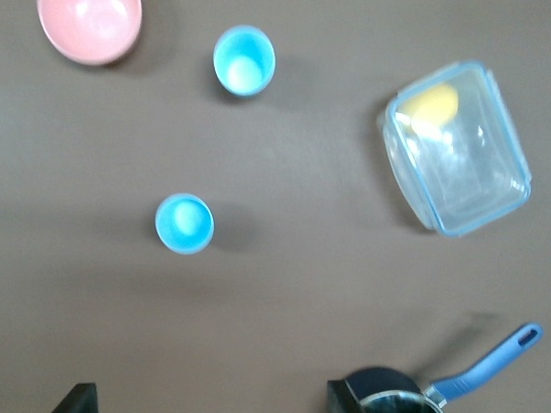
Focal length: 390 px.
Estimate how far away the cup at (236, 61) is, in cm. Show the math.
Physical size ≈ 8.2 cm
Edge pixels: (213, 61), (274, 61)
Size in the image = 274 - 213 = 61 px
Distance = focal length * physical size / size in the image = 390 * 8.2 / 61 = 52.4 cm
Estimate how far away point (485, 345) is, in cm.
62.6
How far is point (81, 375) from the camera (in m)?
0.652
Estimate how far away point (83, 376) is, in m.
0.652
